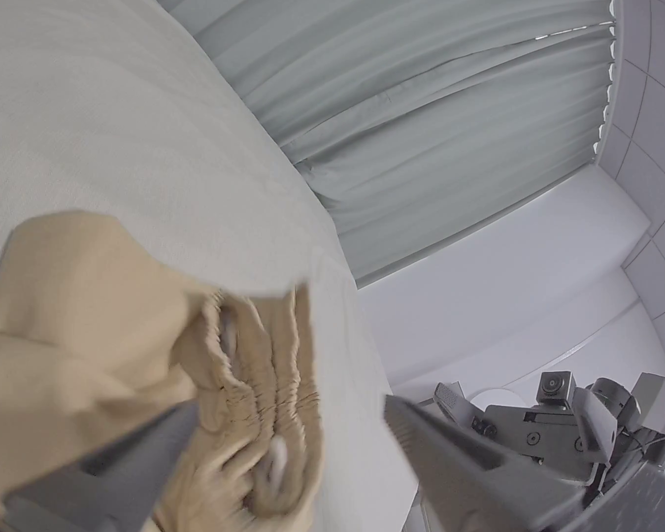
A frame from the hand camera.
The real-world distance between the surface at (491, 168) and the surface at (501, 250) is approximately 0.67 metres.
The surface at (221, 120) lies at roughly 0.53 metres from the camera.
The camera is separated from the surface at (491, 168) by 1.57 metres.
